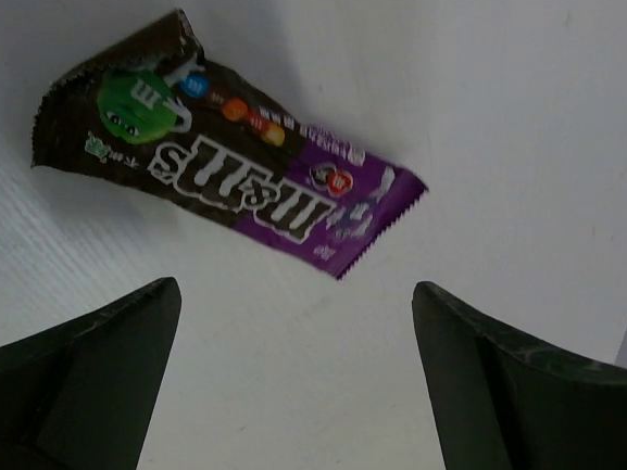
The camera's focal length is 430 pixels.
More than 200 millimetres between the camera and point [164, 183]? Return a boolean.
False
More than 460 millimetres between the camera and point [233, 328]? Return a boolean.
False
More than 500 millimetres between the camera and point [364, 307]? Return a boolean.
False
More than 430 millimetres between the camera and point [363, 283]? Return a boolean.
False
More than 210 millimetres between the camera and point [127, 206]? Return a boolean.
False
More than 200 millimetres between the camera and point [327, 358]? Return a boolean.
True
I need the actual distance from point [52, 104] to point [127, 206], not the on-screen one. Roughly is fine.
~45 millimetres.
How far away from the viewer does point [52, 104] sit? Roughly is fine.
~116 millimetres.
